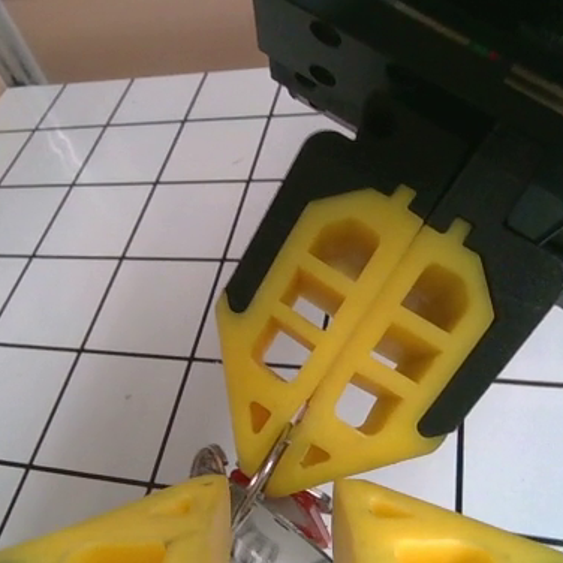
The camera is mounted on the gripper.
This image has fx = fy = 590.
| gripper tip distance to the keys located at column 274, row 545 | 3.3 cm |
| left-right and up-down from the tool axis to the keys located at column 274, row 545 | left 0.1 cm, then down 2.9 cm |
